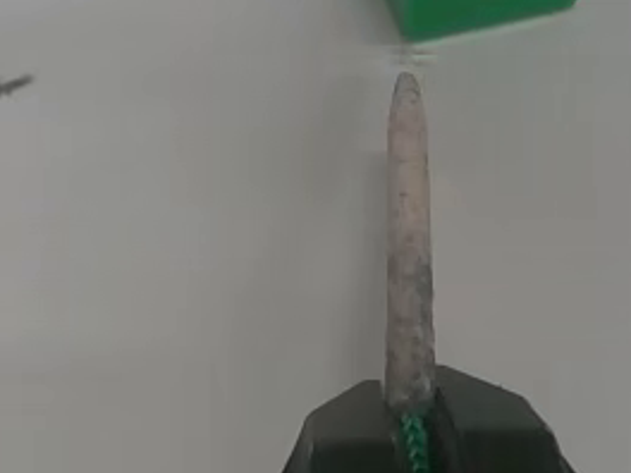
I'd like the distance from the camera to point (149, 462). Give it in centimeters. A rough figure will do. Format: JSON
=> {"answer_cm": 11}
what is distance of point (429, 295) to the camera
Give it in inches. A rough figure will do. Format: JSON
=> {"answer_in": 4}
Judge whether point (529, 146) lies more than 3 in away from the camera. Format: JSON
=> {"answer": true}
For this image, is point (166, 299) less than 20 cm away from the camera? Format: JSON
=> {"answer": true}
